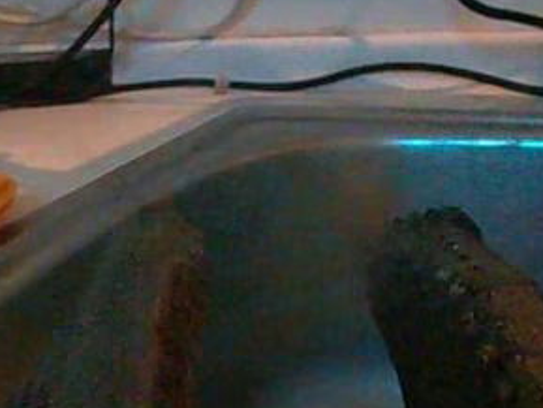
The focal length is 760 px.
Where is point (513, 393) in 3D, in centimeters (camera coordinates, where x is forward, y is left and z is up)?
(6.6, -2.1, -1.6)

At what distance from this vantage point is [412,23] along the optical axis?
0.489 metres

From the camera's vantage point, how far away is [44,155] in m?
0.423

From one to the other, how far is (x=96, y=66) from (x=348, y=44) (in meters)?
0.186

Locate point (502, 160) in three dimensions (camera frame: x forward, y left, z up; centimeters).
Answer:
(39.6, -12.0, 2.2)

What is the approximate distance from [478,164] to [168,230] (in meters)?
0.332

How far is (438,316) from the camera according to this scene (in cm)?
8.1

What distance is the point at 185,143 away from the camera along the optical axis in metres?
0.419

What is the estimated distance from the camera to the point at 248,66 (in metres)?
0.529

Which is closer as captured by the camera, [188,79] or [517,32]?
[517,32]

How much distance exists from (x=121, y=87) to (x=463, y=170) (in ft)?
0.880

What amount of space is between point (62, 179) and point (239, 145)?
0.322 feet

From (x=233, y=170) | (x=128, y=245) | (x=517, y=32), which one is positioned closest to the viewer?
(x=128, y=245)

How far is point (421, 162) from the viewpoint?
0.409 meters

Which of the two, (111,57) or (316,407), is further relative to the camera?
(111,57)

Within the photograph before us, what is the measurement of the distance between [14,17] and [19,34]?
15 mm

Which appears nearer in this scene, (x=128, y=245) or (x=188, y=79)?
(x=128, y=245)

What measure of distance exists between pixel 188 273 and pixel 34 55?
0.535 m

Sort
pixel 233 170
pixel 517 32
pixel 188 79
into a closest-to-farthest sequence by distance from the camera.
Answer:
pixel 233 170
pixel 517 32
pixel 188 79

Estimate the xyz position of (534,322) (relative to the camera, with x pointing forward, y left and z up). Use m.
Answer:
(0.072, -0.025, -0.011)

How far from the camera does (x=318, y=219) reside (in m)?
0.417

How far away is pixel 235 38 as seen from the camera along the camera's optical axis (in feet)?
1.775

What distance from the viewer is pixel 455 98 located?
0.455 m
